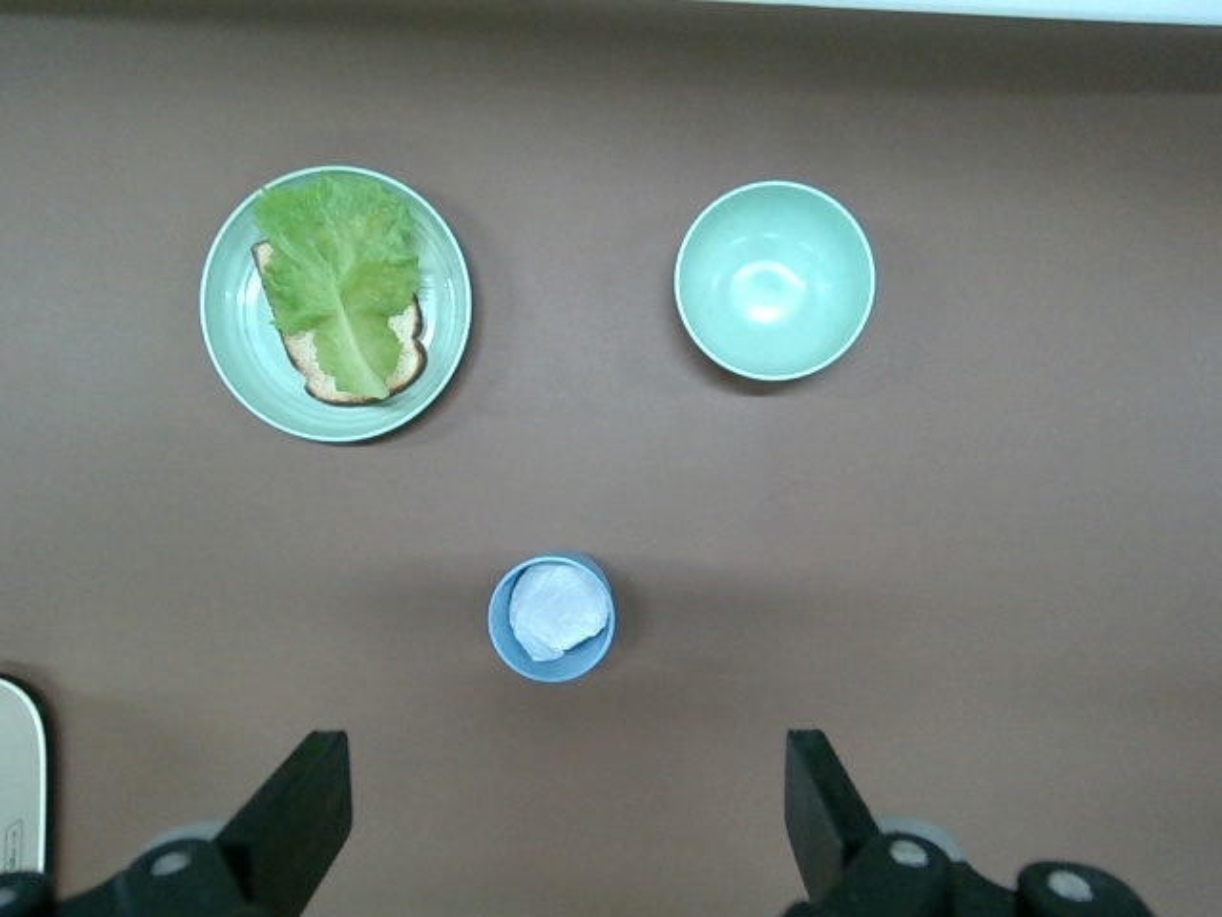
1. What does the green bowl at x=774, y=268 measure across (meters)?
0.133 m
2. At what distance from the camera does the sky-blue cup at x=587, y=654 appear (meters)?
0.486 m
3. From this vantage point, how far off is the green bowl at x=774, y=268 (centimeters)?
53.2 cm
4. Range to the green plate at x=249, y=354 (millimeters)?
546 mm
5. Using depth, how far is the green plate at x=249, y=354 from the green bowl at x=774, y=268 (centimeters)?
39.1 cm
